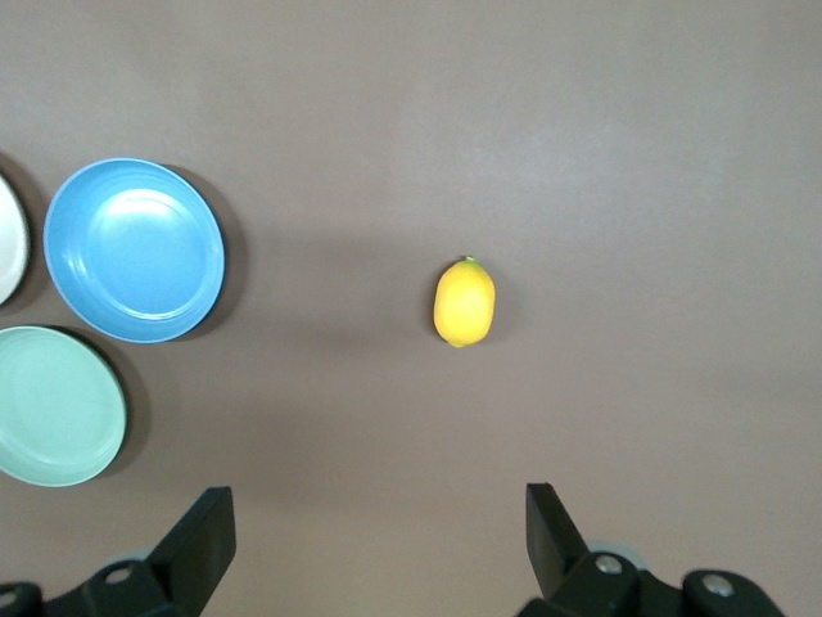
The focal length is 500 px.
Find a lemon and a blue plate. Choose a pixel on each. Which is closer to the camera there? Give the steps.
Lemon: at (464, 302), depth ~ 48.3 cm
Blue plate: at (135, 253), depth ~ 54.7 cm
Compare the depths: 48.3 < 54.7
Closer to the camera: lemon
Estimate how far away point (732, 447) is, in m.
0.559
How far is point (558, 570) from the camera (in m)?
0.116
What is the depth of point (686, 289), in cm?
52.7
